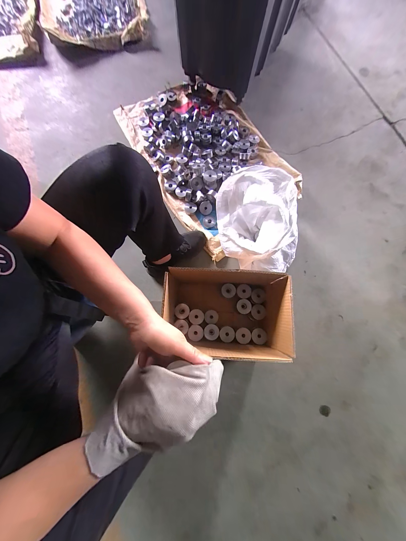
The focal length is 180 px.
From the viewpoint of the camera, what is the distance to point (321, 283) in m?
0.701

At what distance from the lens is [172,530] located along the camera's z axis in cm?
53.8

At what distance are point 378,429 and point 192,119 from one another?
1.368 metres

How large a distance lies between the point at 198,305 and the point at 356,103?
1.199 m

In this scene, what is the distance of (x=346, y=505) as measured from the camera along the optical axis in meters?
0.555

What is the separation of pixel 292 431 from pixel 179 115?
128.8cm

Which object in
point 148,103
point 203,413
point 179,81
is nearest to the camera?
point 203,413

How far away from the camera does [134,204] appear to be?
1.105 ft

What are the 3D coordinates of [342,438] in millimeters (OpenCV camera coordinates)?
(453, 543, 596)

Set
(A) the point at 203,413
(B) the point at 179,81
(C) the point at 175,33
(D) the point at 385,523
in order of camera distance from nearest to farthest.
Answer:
1. (A) the point at 203,413
2. (D) the point at 385,523
3. (C) the point at 175,33
4. (B) the point at 179,81

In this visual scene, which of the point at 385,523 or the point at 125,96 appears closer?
the point at 385,523

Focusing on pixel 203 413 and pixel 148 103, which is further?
pixel 148 103

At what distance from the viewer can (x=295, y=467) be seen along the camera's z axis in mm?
572

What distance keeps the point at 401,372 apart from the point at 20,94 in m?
1.975

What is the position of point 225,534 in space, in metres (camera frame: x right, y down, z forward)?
(0.067, 0.775, 0.540)

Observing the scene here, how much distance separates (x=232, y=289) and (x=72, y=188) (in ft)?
1.605

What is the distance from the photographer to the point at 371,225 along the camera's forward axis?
0.736 m

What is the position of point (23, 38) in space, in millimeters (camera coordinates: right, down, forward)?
(-836, -1082, 861)

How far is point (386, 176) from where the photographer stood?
0.784m

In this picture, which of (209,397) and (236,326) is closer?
(209,397)

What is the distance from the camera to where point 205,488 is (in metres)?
0.556

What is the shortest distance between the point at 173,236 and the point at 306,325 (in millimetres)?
569

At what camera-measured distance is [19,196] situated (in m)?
0.223
